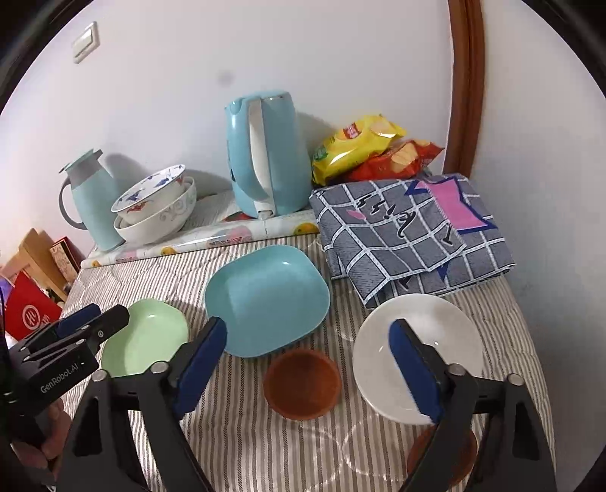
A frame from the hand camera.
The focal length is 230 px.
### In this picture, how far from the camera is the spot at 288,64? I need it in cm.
Somewhere near 32 cm.

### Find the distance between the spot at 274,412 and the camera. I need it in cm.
Roughly 20 cm from the viewpoint.

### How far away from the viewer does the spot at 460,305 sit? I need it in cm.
25 cm.

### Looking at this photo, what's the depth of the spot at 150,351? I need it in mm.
Maybe 243 mm.

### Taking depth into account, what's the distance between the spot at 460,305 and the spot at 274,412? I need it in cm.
Somewhere around 25 cm.

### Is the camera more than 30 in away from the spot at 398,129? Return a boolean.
False

